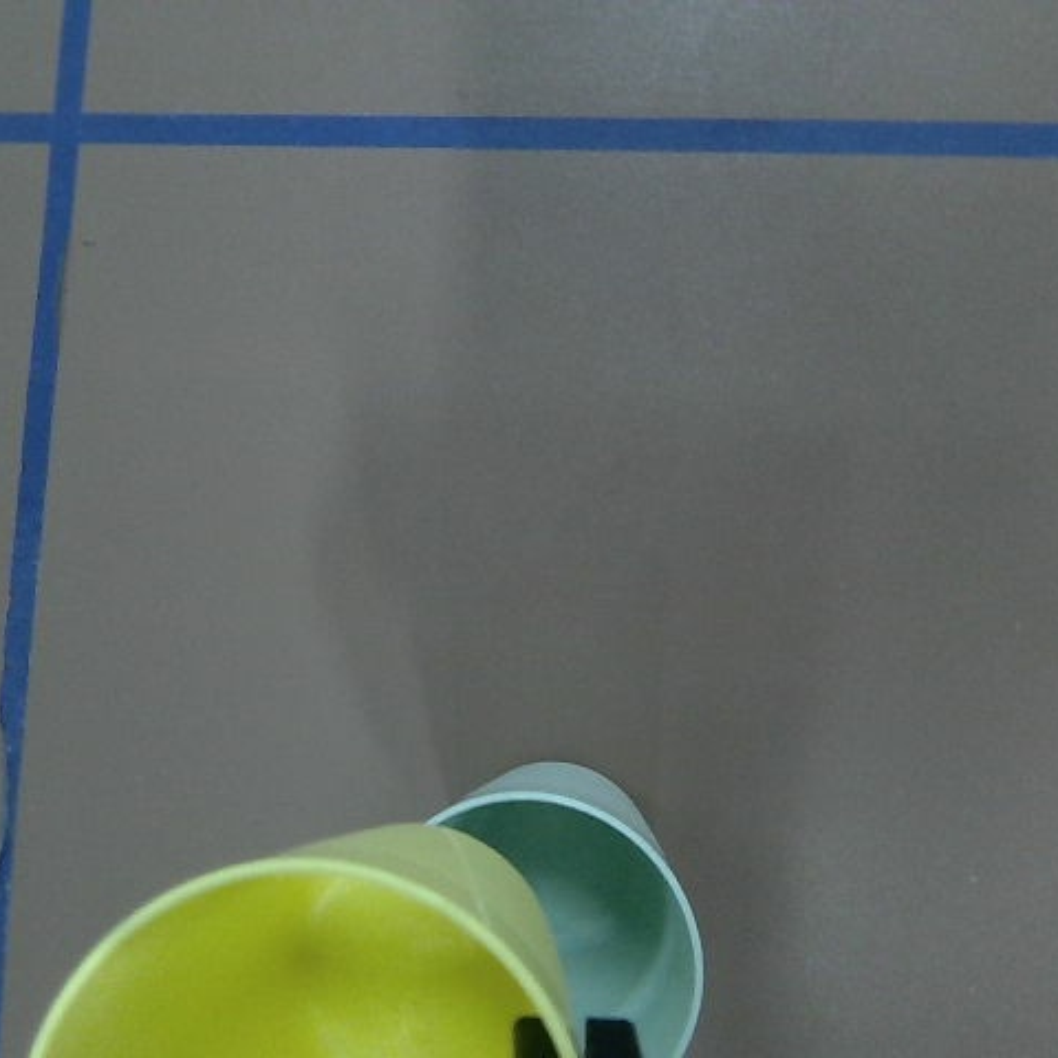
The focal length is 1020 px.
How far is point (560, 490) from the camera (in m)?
0.309
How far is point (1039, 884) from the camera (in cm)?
28.9
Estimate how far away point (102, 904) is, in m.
0.328
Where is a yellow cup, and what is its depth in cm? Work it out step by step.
Position in the image: (210, 953)
Endpoints: (104, 941), (552, 941)
Span in pixels = 552 - 104 = 448 px
Physical span ~ 7.1 cm
Distance from the camera = focal length * physical span / span in pixels = 1020 * 7.1 / 448 = 16.2 cm
